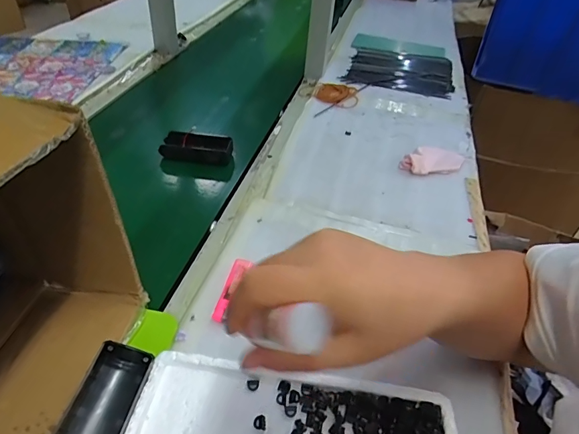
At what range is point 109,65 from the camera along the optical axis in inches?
31.47

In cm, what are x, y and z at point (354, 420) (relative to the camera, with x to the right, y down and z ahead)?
(5.2, 16.3, 32.7)

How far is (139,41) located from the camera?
3.363 feet

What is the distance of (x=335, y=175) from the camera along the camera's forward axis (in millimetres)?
606

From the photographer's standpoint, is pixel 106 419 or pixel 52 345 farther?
pixel 52 345

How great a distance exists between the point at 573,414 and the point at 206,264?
346 millimetres

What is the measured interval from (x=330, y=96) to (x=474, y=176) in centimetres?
31.4

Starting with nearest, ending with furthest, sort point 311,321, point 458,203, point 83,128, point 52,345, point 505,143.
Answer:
point 311,321 < point 83,128 < point 52,345 < point 458,203 < point 505,143

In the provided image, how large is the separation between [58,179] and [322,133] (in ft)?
1.48

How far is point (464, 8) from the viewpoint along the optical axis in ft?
6.20

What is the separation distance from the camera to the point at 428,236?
518 millimetres

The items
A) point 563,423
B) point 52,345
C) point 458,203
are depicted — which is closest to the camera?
point 563,423

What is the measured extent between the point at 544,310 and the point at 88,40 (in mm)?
980

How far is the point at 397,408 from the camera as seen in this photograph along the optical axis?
0.33 meters

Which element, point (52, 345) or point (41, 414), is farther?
point (52, 345)

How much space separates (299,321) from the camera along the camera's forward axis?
0.19 m

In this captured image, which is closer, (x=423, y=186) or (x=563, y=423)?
(x=563, y=423)

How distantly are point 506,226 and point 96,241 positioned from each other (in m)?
0.97

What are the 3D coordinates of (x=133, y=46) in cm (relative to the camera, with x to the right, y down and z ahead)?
(-40.1, -43.7, 104.2)

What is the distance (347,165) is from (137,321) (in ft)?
1.25

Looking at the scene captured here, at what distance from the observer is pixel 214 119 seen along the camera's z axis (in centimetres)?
188.6

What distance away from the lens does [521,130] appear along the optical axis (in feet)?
3.52

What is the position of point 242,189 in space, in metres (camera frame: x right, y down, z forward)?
(-0.064, -0.038, 0.559)
